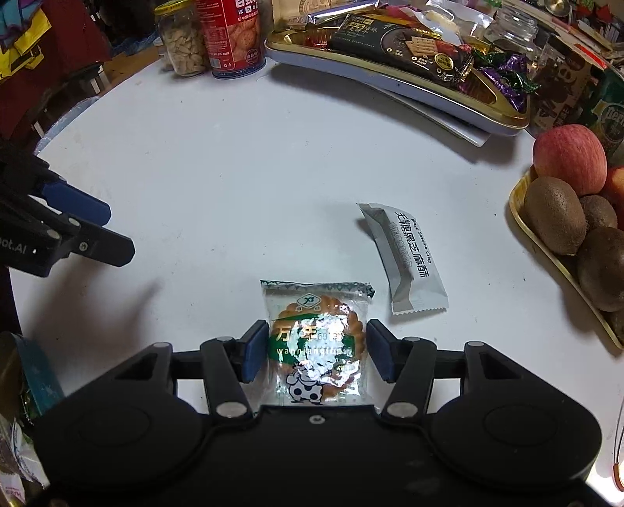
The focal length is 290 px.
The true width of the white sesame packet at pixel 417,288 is 3.0cm.
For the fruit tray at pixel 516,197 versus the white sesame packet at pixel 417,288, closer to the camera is the white sesame packet.
